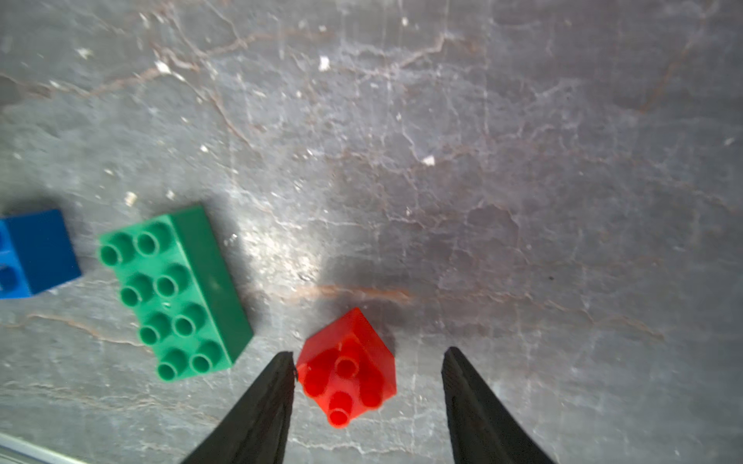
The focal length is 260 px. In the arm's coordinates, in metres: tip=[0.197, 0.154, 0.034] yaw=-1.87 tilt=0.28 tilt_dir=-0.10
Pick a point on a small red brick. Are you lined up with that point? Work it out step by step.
Small red brick: at (348, 369)
Going straight down, the gripper lands at: (368, 359)
Error right in the image ≈ -0.008 m
Error up in the image ≈ -0.004 m
Image right, in the arm's axes = (cos(yaw), sin(yaw)) = (cos(-1.87), sin(-1.87)) = (-0.295, -0.956)
Image up, in the arm's axes = (-sin(yaw), cos(yaw)) = (0.956, -0.295)
Move = error right × image right + error up × image up = -0.008 × (-0.295, -0.956) + (-0.004) × (0.956, -0.295) = (-0.001, 0.009) m
Target = tip + move = (0.197, 0.154) + (-0.001, 0.009) = (0.196, 0.163) m
Length of the move = √((-0.001)² + 0.009²) = 0.009 m
Lined up (within 0.02 m)? 0.009 < 0.02, so yes
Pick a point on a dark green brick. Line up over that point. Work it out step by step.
Dark green brick: at (177, 293)
Going straight down, the gripper lands at: (368, 359)
Error right in the image ≈ -0.073 m
Error up in the image ≈ 0.025 m
Image right, in the arm's axes = (cos(yaw), sin(yaw)) = (cos(-1.87), sin(-1.87)) = (-0.295, -0.956)
Image up, in the arm's axes = (-sin(yaw), cos(yaw)) = (0.956, -0.295)
Move = error right × image right + error up × image up = -0.073 × (-0.295, -0.956) + 0.025 × (0.956, -0.295) = (0.045, 0.062) m
Target = tip + move = (0.197, 0.154) + (0.045, 0.062) = (0.242, 0.216) m
Length of the move = √(0.045² + 0.062²) = 0.077 m
Lined up to begin with (within 0.02 m)? 0.077 ≥ 0.02, so no
